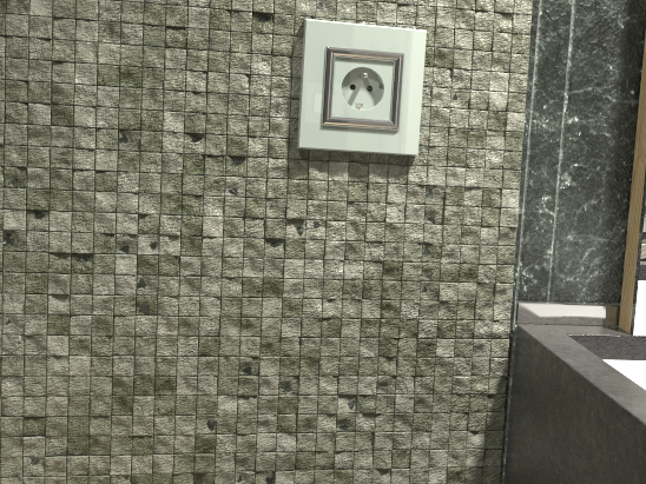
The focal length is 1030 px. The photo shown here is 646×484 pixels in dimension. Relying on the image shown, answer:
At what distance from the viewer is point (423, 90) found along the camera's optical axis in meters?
1.06

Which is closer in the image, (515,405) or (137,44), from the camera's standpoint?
(137,44)

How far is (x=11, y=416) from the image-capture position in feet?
3.50

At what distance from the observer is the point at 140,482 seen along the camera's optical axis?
109cm

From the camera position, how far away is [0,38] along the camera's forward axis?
1015mm

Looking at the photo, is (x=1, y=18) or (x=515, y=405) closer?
(x=1, y=18)

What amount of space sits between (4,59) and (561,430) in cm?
63

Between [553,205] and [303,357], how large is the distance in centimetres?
31

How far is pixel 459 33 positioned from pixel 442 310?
29 centimetres

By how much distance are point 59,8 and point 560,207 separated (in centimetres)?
54

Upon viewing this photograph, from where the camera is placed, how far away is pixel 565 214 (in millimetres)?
1094

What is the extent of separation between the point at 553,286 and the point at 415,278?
155 millimetres

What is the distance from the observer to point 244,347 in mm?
1078

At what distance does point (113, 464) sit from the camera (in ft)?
3.55

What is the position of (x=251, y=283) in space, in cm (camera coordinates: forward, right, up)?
(107, -7, -4)

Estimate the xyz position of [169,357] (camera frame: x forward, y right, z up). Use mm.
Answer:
(1070, -152, -116)

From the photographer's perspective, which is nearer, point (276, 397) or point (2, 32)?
point (2, 32)

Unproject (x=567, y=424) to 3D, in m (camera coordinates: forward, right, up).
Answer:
(0.93, 0.22, -0.17)

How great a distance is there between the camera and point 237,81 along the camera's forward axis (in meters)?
1.04

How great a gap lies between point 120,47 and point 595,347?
57 centimetres

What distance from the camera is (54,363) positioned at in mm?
1065
